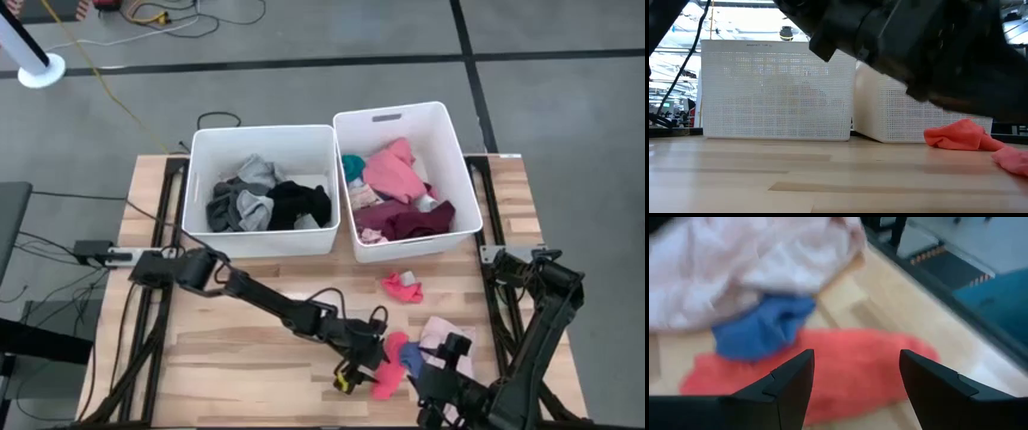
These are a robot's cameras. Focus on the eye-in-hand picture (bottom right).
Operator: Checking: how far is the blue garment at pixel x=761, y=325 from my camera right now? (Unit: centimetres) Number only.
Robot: 13.7
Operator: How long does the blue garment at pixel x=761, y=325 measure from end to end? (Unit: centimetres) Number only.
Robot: 8.5
